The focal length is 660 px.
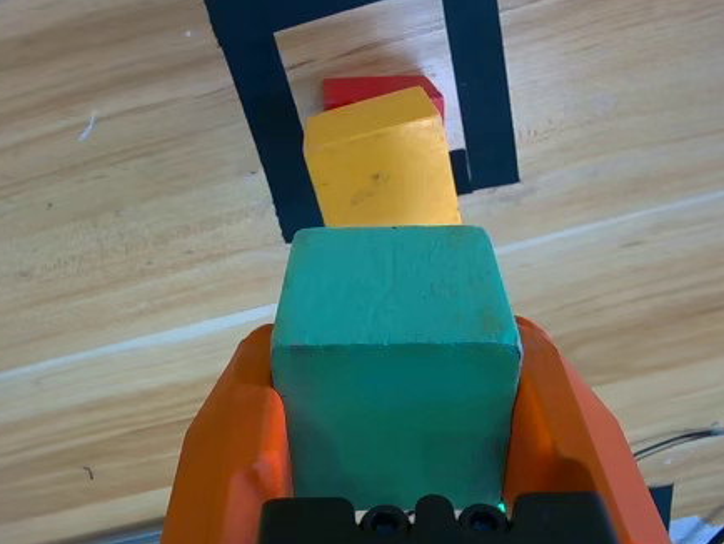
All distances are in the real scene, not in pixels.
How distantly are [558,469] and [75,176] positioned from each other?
0.230 m

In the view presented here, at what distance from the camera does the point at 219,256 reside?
0.283 meters

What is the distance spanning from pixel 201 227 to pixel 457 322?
19.0 cm

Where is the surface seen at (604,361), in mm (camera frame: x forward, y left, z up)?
(325, -120, -45)

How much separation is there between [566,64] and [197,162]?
14.9 centimetres

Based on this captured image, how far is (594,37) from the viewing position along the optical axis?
25.4 cm

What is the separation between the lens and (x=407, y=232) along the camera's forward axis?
0.129 meters

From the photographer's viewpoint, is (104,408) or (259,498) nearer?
(259,498)

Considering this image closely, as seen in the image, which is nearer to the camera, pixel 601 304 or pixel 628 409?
pixel 601 304

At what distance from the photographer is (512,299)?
12.00 inches

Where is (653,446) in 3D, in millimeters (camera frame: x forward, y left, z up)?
(354, -158, -95)

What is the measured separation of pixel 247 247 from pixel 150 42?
89 mm

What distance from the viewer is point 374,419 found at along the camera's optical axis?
112 millimetres

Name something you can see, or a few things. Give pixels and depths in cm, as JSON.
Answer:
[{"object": "yellow cube", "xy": [381, 162], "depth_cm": 18.7}, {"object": "tape rectangle", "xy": [471, 37], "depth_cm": 25.1}, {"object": "green cube", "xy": [392, 361], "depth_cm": 10.7}]

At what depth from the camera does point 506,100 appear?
26.3cm

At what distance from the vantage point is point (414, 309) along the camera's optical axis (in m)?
0.111

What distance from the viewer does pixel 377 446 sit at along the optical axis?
11.5 centimetres

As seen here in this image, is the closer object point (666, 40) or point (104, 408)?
point (666, 40)
